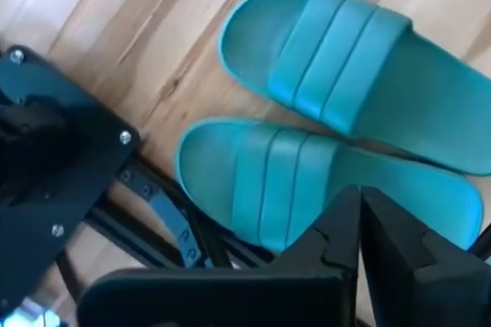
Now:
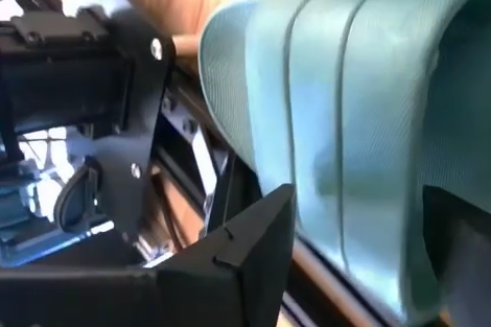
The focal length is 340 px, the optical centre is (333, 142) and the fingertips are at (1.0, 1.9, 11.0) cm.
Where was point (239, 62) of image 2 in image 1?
[214, 153]
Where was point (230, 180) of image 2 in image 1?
[195, 224]
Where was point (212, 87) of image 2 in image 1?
[187, 167]
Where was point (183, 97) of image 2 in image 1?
[144, 171]
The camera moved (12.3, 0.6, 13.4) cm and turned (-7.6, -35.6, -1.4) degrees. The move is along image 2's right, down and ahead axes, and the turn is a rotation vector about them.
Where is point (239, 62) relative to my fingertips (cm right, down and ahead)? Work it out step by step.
Match in image 1: (214, 153)
Lens distortion: small
Corrected for the turn = (214, 153) rotated by (7.6, 35.6, 1.4) degrees = (433, 106)
Shift in x = 433 - 239 = 194 px
Pixels from centre = 433 - 333 = 100 px
Depth = (focal length * move right - pixels from centre * move ahead) / shift = (340 * 12.3 - 100 * 13.4) / 194 = (4182 - 1340) / 194 = 2842 / 194 = 14.6 cm
Right of the camera = (x - centre x) * depth / focal length = (239 - 333) * 14.6 / 340 = -4.0 cm
Down from the camera = (y - centre y) * depth / focal length = (62 - 142) * 14.6 / 340 = -3.4 cm
From the fingertips = (right, down, depth) - fingertips = (-4.0, -3.4, 14.6) - (1.0, 1.9, 11.0) = (-5.0, -5.3, 3.6) cm
Between the fingers? no
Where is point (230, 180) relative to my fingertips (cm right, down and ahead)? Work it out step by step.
Match in image 1: (195, 224)
Lens distortion: small
Corrected for the turn = (195, 224) rotated by (7.6, 35.6, 1.4) degrees = (414, 173)
Shift in x = 414 - 230 = 184 px
Pixels from centre = 414 - 333 = 81 px
Depth = (focal length * move right - pixels from centre * move ahead) / shift = (340 * 12.3 - 81 * 13.4) / 184 = (4182 - 1085.4) / 184 = 3096.6 / 184 = 16.8 cm
Right of the camera = (x - centre x) * depth / focal length = (230 - 333) * 16.8 / 340 = -5.1 cm
Down from the camera = (y - centre y) * depth / focal length = (180 - 142) * 16.8 / 340 = 1.9 cm
From the fingertips = (right, down, depth) - fingertips = (-5.1, 1.9, 16.8) - (1.0, 1.9, 11.0) = (-6.1, 0.0, 5.8) cm
Between the fingers? no
